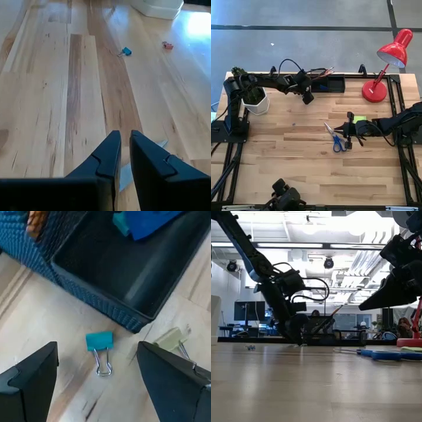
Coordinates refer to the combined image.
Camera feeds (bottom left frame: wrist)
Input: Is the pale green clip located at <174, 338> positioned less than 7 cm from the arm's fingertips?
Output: yes
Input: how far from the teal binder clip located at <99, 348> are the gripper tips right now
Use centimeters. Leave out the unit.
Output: 0.3
